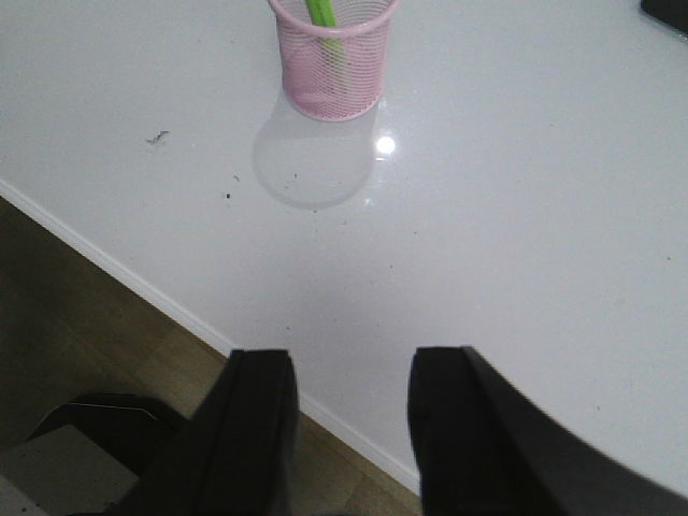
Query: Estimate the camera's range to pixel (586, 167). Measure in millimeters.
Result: Its depth is about 410 millimeters.
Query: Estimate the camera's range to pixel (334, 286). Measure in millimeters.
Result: Its depth is about 367 millimeters.
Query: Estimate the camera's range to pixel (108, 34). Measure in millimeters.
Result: Its depth is about 441 millimeters.
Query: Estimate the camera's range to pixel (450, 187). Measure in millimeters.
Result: Its depth is about 399 millimeters.
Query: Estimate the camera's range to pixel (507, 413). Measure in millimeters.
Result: Its depth is about 86 millimeters.
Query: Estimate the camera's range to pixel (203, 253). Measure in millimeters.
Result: Its depth is about 373 millimeters.
